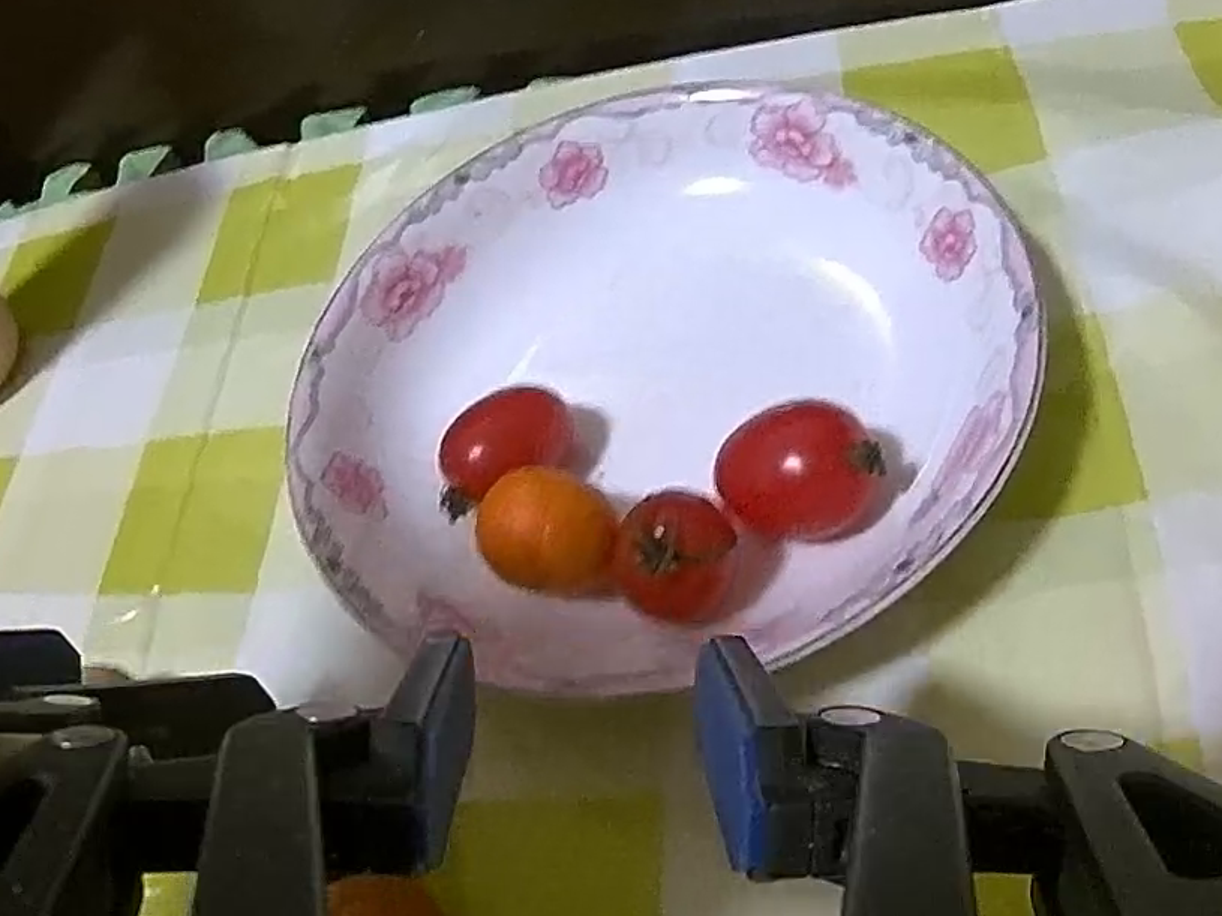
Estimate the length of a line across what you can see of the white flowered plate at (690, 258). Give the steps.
True size ≈ 17.9 cm
Edge pixels: (288, 476), (1037, 302)
Apparent size = sqrt((1037 - 288)^2 + (476 - 302)^2) = 769 px
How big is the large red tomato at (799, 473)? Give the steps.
True size ≈ 3.2 cm
Edge pixels: (747, 526), (855, 418)
Apparent size = sqrt((855 - 747)^2 + (526 - 418)^2) = 153 px
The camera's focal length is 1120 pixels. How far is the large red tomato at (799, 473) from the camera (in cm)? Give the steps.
Depth = focal length * true size / apparent size = 1120 * 3.2 / 153 = 23.4 cm
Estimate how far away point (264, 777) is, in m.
0.08
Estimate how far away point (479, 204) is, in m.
0.32
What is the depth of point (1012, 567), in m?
0.23
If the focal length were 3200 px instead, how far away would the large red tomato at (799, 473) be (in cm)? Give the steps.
Depth = focal length * true size / apparent size = 3200 * 3.2 / 153 = 66.9 cm
